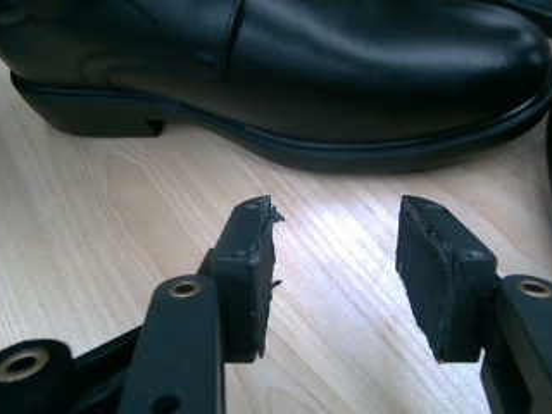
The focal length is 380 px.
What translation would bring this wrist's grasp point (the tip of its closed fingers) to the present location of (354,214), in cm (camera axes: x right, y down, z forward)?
(1.8, -0.3, 5.8)

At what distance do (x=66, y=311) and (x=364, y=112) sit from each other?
161 mm

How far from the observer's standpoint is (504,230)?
0.149 m

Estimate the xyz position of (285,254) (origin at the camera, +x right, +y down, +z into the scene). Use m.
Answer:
(0.005, 0.021, 0.167)

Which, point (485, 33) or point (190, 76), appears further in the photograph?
point (190, 76)

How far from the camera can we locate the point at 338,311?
0.150m

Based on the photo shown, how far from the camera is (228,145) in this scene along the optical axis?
0.208 meters

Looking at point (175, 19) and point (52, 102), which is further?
point (52, 102)

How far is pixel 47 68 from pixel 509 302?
0.694 feet

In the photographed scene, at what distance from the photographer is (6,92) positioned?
11.04 inches

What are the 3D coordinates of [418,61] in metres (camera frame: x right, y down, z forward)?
(0.055, -0.056, 0.139)

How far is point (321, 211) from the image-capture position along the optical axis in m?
0.174

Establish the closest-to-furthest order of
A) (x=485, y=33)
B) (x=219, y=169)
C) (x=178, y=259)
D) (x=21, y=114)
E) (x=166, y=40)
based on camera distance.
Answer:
(x=485, y=33), (x=166, y=40), (x=178, y=259), (x=219, y=169), (x=21, y=114)

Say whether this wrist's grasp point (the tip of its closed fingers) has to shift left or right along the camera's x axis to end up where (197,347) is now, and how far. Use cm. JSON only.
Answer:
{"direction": "left", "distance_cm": 3.0}

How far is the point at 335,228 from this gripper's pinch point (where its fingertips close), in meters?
0.058

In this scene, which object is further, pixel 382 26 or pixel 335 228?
pixel 335 228

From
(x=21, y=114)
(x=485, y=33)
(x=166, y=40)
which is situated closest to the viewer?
(x=485, y=33)

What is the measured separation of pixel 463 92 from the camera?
0.455 ft

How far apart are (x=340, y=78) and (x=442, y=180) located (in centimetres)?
6.7

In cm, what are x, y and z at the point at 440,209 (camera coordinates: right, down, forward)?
(4.1, 0.1, 9.0)

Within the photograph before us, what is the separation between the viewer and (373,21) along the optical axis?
0.146 metres

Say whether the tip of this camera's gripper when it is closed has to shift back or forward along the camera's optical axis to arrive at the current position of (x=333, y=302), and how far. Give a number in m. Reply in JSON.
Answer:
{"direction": "forward", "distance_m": 0.040}

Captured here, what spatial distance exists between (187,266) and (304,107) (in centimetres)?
8.9

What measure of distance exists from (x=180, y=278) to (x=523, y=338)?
0.199ft

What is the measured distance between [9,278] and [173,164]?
0.097 m

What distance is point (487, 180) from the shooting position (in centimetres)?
16.2

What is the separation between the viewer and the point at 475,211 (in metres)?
0.156
